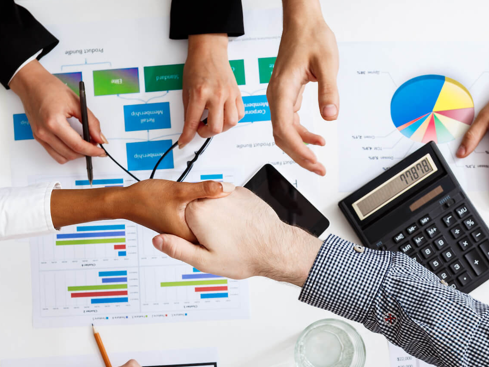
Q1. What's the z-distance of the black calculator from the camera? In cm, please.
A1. The camera sees the black calculator at a depth of 75.9 centimeters.

